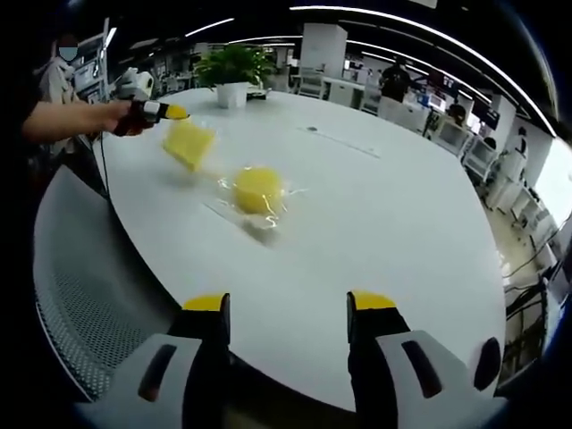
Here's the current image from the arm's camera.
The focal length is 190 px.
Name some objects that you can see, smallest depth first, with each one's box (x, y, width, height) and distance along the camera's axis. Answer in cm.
- yellow round sponge: [234, 167, 48, 47]; 28.0 cm
- yellow square sponge: [164, 121, 50, 51]; 30.2 cm
- green potted plant: [195, 45, 79, 63]; 59.4 cm
- white office chair: [360, 85, 22, 31]; 248.9 cm
- white office chair: [298, 71, 26, 28]; 277.6 cm

